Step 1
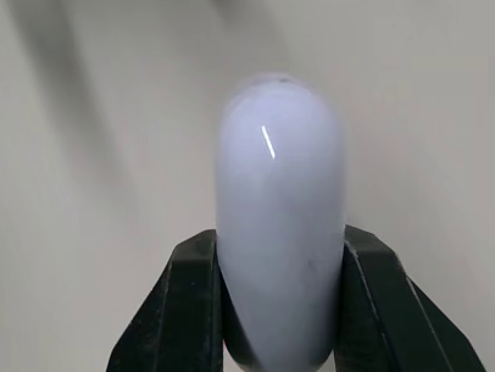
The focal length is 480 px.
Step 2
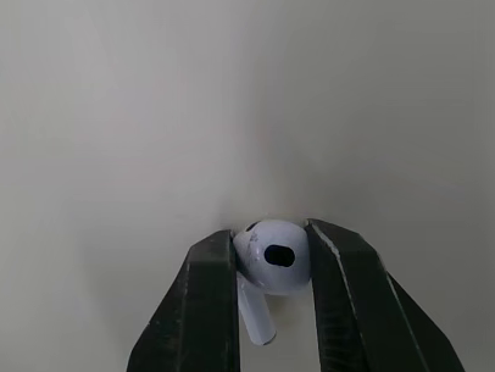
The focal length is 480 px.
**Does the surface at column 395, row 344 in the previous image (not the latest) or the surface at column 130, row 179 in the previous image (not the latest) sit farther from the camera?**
the surface at column 130, row 179 in the previous image (not the latest)

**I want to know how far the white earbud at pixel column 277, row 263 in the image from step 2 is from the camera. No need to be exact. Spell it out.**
ninety-four millimetres

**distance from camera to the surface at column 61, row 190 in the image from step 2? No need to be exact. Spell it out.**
ninety-eight millimetres

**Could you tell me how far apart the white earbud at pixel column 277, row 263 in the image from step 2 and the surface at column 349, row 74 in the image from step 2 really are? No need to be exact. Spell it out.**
thirty-eight millimetres

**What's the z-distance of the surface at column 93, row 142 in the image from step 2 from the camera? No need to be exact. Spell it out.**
ninety-four millimetres

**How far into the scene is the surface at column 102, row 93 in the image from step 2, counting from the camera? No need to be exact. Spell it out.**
ninety-one millimetres

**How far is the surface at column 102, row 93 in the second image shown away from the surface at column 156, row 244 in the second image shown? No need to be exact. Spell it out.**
thirty-three millimetres

